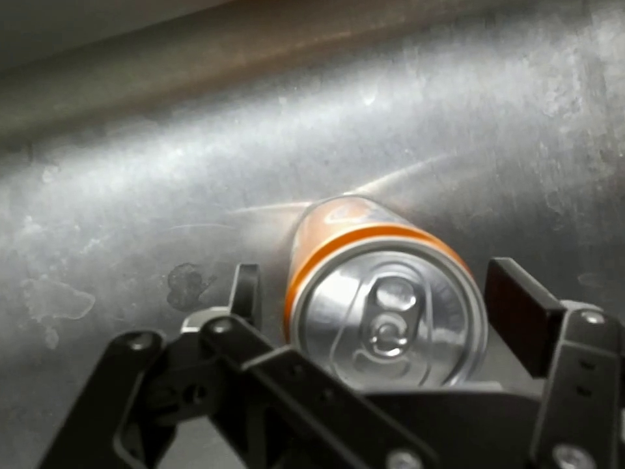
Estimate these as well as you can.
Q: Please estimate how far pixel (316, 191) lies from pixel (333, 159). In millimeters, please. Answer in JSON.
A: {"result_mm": 17}
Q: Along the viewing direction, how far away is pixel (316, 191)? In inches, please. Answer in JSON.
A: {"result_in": 8.9}
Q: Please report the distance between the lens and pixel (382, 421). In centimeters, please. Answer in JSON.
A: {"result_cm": 7.9}
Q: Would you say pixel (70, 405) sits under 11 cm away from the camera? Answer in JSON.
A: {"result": false}
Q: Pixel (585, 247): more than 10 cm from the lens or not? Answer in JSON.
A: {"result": true}
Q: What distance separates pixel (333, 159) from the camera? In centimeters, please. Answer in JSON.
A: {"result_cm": 22.4}
